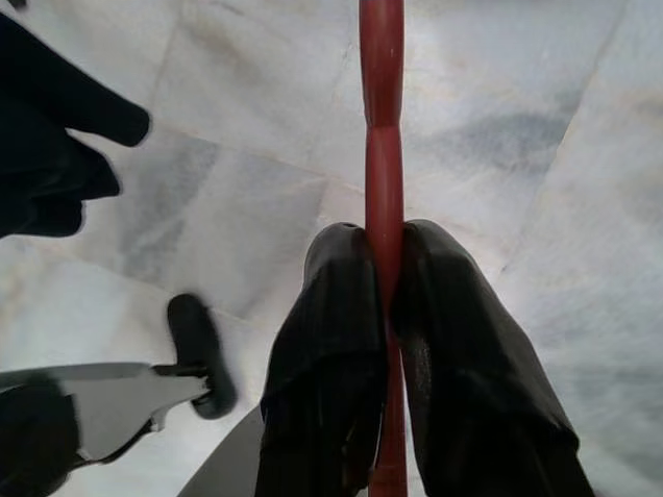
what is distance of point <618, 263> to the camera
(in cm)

57.5 cm.

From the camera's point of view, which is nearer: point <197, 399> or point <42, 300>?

Point <197, 399>.

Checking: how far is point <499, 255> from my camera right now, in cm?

59.2 cm.

